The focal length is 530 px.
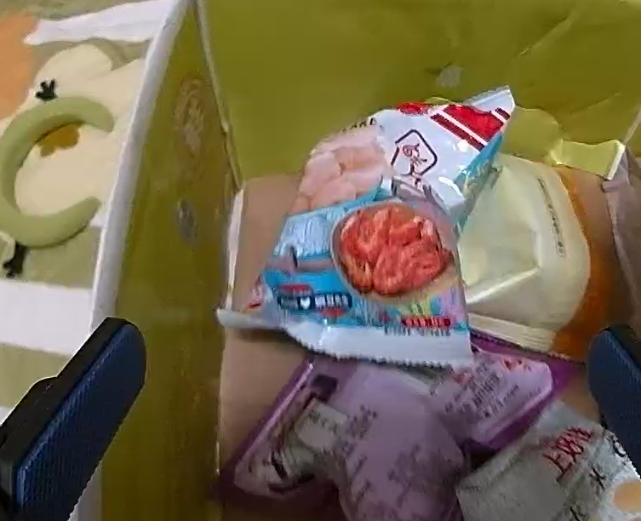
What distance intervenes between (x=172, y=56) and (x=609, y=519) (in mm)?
253

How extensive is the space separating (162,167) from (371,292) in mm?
89

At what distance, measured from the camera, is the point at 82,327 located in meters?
0.49

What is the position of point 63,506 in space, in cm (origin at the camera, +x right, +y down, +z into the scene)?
(-4.4, 4.3, 7.5)

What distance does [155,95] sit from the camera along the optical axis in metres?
0.18

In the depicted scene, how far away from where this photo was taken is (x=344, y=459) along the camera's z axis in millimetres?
174

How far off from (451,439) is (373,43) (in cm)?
17.4

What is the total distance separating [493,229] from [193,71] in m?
0.15

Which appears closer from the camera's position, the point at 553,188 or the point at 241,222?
the point at 553,188

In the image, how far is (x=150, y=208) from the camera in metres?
0.18

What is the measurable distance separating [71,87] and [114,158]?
0.14m

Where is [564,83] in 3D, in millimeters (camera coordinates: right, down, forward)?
(129, -91, 244)

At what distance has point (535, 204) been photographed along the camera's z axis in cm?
21.7

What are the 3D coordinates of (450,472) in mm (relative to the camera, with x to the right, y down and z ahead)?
(44, 77, 173)

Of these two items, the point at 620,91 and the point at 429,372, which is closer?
the point at 429,372

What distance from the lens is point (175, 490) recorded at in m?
0.19

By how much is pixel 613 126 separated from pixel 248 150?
0.21 m

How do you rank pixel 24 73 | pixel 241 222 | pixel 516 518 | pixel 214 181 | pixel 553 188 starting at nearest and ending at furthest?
pixel 516 518 < pixel 553 188 < pixel 214 181 < pixel 241 222 < pixel 24 73

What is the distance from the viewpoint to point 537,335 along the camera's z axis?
211 millimetres

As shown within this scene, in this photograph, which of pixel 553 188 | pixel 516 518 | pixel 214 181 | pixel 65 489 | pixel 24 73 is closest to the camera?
pixel 65 489

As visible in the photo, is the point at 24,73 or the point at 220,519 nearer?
the point at 220,519

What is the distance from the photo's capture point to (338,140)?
201mm

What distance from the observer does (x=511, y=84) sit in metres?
0.25
